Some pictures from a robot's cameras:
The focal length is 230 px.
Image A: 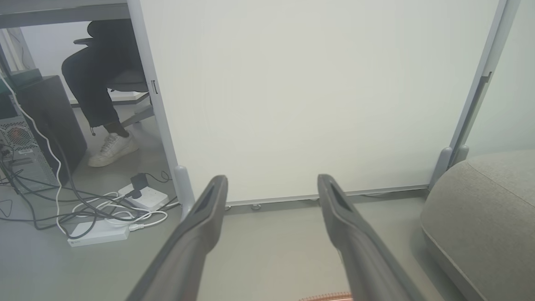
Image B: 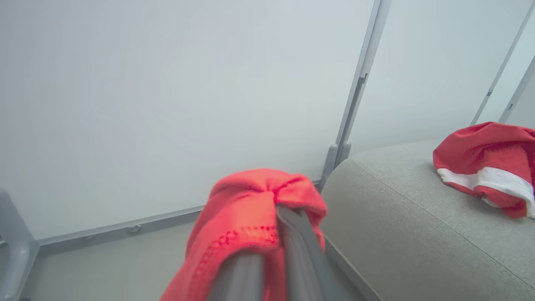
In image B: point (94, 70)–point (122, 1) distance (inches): 5.6
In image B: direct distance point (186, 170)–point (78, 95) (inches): 11.5
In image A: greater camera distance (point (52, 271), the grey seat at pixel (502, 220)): point (52, 271)
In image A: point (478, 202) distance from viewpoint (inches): 17.9
